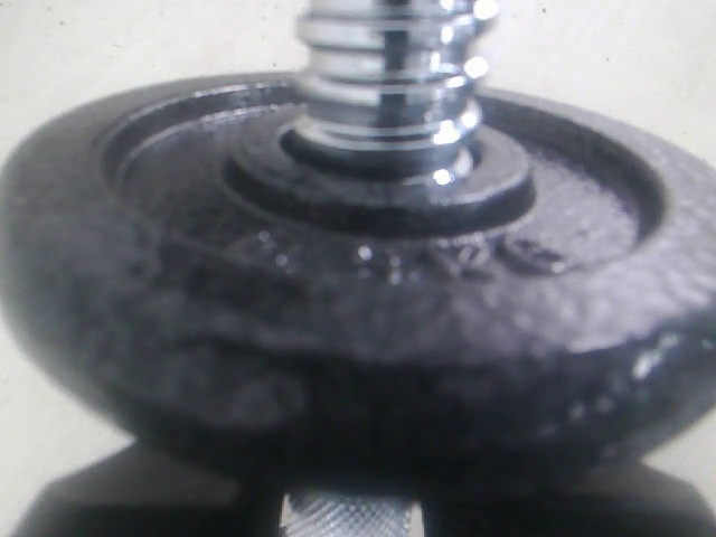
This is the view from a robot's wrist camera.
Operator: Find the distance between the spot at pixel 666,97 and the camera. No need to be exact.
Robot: Its depth is about 23 centimeters.
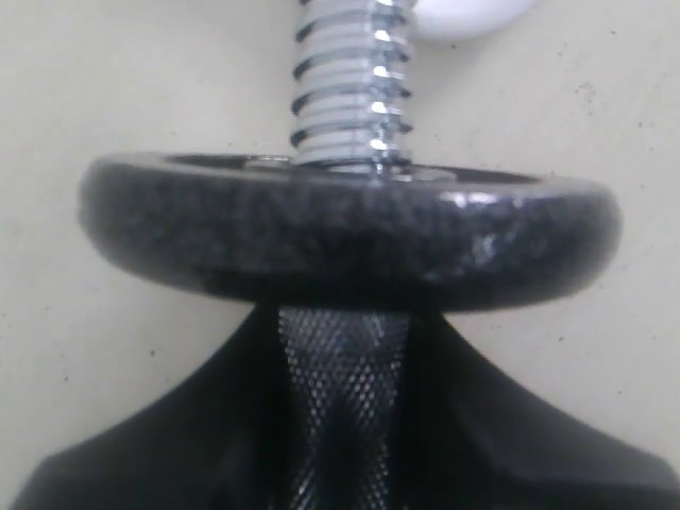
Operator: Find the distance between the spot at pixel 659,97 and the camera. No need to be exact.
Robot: Its depth is about 14 centimeters.
